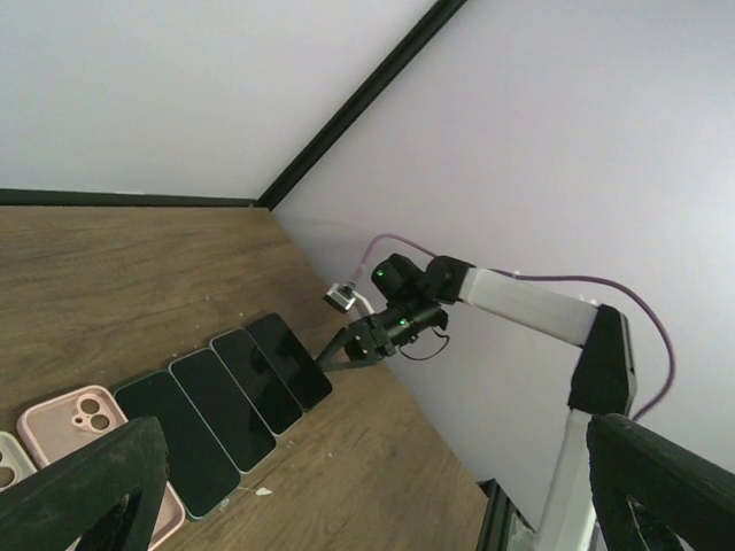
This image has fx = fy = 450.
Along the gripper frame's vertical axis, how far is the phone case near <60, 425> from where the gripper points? Down: 20.0 centimetres
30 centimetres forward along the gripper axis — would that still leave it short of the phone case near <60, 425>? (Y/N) N
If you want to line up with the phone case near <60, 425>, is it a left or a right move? Left
